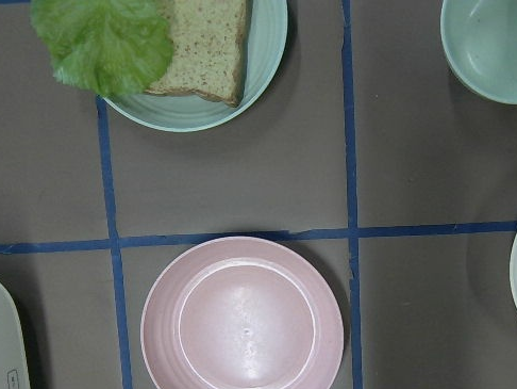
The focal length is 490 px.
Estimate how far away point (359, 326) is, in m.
0.507
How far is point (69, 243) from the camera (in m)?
0.503
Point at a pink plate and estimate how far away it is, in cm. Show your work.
Location: (243, 325)
Edge pixels: (142, 335), (343, 335)
Size in pixels = 343 - 142 = 201 px
True size ~ 20.6 cm
Depth = focal length * true size / size in pixels = 490 * 20.6 / 201 = 50.2 cm
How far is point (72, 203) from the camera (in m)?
0.497
